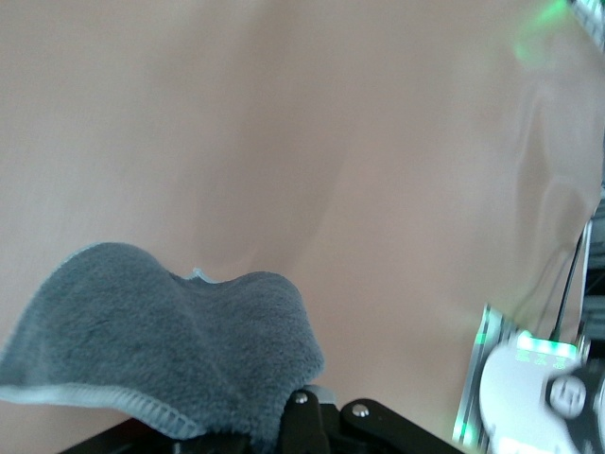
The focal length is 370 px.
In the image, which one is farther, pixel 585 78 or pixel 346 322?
pixel 585 78

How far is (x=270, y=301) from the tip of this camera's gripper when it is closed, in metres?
0.038

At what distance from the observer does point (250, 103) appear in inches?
16.55

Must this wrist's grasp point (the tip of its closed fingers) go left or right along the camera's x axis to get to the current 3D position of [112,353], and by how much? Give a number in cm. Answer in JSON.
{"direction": "left", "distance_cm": 5.3}

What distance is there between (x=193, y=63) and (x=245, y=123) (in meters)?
0.082

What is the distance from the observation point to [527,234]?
25.27 inches

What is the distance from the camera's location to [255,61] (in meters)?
0.434

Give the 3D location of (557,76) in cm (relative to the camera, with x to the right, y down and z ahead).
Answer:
(56.1, -34.5, 80.9)

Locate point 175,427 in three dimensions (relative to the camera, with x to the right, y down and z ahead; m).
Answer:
(-0.037, 0.055, 0.102)

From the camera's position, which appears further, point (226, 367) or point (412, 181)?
point (412, 181)

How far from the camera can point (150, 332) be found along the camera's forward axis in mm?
122

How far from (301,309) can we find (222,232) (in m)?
0.243

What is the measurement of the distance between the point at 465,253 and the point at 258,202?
0.339m

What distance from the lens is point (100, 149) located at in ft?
1.089

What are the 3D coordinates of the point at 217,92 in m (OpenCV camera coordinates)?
(-0.096, -0.153, 0.402)

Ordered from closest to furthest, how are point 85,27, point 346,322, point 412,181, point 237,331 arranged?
1. point 237,331
2. point 85,27
3. point 346,322
4. point 412,181

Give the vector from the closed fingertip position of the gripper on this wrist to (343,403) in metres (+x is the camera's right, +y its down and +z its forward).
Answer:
(0.053, 0.132, 0.247)

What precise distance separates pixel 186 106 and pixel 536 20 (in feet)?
2.755

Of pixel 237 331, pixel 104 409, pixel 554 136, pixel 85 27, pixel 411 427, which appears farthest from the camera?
pixel 554 136

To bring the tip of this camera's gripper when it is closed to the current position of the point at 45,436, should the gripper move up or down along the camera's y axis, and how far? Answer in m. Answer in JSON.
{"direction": "down", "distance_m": 0.092}

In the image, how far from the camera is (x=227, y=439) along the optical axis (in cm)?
9.1

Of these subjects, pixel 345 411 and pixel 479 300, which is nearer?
pixel 345 411

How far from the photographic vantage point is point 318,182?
0.448 m

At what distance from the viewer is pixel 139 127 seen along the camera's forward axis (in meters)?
0.353

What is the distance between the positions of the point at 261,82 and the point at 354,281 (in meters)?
0.262

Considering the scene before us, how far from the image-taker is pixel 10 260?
285 mm

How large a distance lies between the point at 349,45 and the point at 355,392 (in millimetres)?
460
